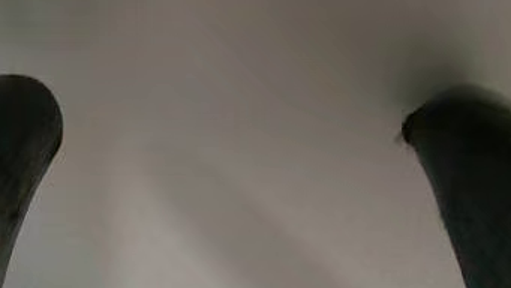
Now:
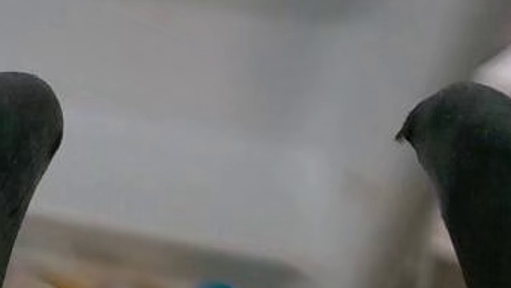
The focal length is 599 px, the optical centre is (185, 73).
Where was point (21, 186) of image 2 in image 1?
on the gripper
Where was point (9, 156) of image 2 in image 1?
on the gripper
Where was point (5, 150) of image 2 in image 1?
on the gripper
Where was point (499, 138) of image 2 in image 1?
on the gripper
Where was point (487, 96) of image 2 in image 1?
on the gripper
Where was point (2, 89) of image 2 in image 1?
on the gripper
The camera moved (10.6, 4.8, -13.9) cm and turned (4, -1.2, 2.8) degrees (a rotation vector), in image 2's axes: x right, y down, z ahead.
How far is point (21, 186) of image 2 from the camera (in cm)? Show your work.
In image 1: it moves with the camera, so can't triangulate
Depth by eye ~ 9.1 cm
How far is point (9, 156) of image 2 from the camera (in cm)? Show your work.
In image 1: it moves with the camera, so can't triangulate
Depth by eye ~ 8.5 cm
